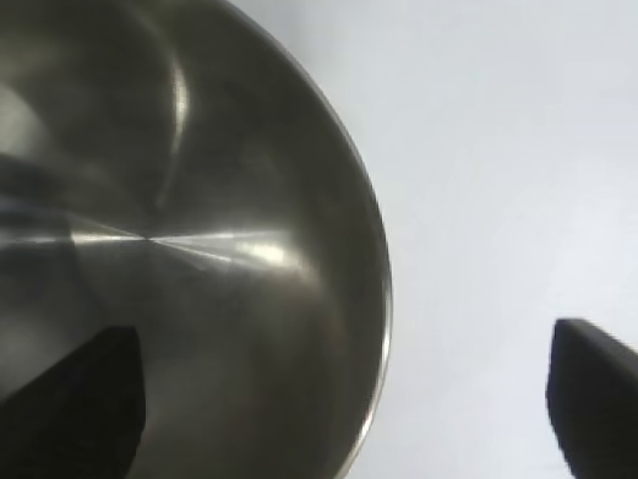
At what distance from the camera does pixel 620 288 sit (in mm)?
287

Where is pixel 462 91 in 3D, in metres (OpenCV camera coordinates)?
(0.064, -0.066, 0.275)

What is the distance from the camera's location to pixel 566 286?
0.945 ft

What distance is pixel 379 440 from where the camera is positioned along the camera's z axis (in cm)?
29.6

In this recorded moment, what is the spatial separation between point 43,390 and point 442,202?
0.214 meters

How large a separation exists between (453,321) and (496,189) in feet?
0.209

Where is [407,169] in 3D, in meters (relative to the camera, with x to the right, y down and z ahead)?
(0.040, -0.031, 0.280)

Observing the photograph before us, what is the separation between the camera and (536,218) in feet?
0.933

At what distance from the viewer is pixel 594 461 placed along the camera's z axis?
0.345 feet

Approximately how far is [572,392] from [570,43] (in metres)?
0.210

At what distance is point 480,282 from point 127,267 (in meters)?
0.154

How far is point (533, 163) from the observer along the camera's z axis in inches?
11.02

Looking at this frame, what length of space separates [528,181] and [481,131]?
0.031m

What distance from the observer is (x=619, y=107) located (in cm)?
27.7

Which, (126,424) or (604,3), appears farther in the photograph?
(604,3)

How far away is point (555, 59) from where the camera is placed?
275 millimetres

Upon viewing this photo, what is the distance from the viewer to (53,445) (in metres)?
0.090

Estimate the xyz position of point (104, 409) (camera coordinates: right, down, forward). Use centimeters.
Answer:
(-3.5, 2.8, 10.6)

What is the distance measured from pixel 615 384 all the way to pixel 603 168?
20.9 centimetres
